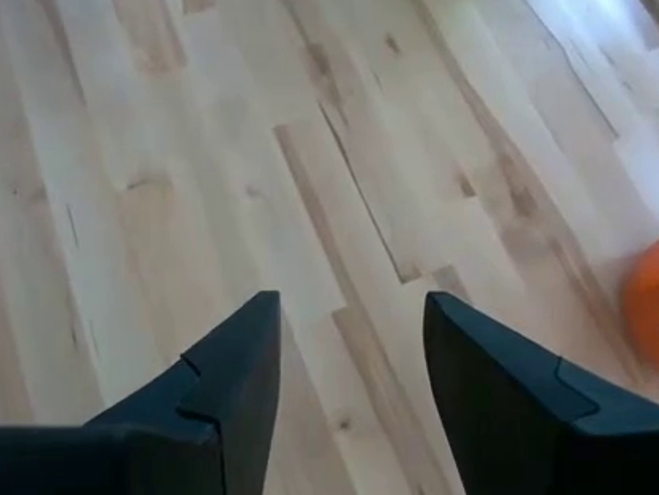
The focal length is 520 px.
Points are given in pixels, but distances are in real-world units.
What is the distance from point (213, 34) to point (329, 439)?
336 mm

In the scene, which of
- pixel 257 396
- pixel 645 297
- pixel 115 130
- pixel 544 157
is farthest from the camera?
pixel 544 157

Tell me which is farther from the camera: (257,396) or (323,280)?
(323,280)

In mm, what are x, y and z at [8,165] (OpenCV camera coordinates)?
(-242, -62, 383)

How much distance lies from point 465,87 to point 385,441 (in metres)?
0.29

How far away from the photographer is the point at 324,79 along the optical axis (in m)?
0.43

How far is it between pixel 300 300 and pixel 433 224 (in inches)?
4.67

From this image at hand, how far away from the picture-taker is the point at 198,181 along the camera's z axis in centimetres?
39.5

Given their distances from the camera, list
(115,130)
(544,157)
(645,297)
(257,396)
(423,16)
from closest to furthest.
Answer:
(257,396)
(645,297)
(115,130)
(544,157)
(423,16)

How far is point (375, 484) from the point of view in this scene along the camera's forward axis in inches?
13.57

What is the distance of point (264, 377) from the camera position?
8.3 cm

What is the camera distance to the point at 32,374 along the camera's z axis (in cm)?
34.2

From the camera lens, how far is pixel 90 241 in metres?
0.37

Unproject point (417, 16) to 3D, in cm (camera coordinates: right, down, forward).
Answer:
(7.9, -20.7, 46.3)

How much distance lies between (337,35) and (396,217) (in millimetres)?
173

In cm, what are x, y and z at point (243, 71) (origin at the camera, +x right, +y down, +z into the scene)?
(-7.2, -14.7, 42.8)

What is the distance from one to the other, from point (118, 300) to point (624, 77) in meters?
0.47

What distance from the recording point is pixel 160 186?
1.281 feet

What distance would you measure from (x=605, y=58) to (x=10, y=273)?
1.718 feet

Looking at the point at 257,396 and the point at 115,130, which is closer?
the point at 257,396

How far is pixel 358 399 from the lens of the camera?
14.16 inches

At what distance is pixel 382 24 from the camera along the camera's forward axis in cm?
45.6

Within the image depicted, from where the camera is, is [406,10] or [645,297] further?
[406,10]
